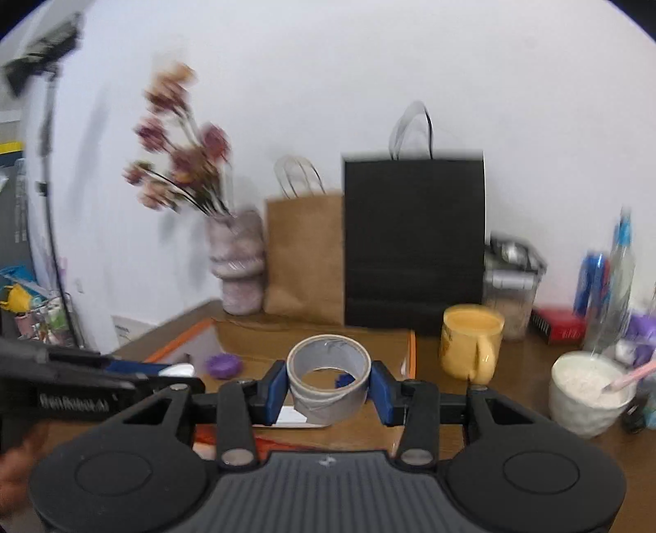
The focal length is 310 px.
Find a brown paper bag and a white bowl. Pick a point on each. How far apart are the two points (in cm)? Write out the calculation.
Brown paper bag: pixel (304, 226), depth: about 61.4 cm
White bowl: pixel (572, 420), depth: about 22.9 cm
Difference across the image: about 41.8 cm
Depth difference = 61.4 - 22.9 = 38.5 cm
Straight-line distance = sqrt(difference across the image^2 + depth difference^2) = sqrt(41.8^2 + 38.5^2) = 56.8 cm
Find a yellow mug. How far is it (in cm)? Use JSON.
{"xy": [458, 354], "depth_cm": 39.4}
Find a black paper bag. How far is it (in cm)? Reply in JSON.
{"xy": [413, 215], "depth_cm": 48.1}
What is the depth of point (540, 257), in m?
0.51
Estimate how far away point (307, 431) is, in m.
0.32
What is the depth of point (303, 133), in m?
0.61
